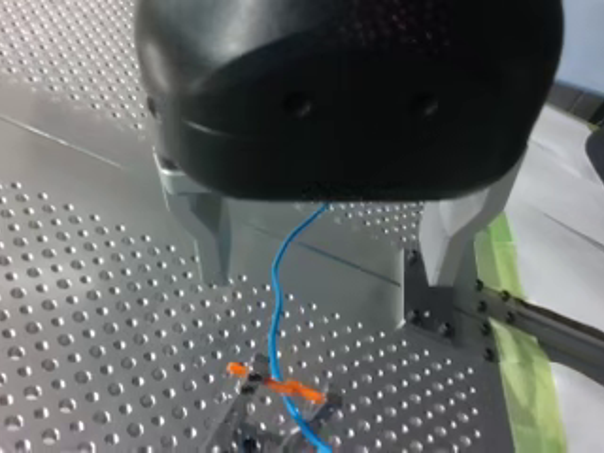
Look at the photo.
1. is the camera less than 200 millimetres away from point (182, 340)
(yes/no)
No.
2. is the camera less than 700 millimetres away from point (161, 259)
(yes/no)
Yes.
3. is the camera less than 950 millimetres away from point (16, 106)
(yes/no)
Yes.
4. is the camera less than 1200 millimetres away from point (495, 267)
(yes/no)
Yes.
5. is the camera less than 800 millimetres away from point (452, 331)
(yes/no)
Yes.
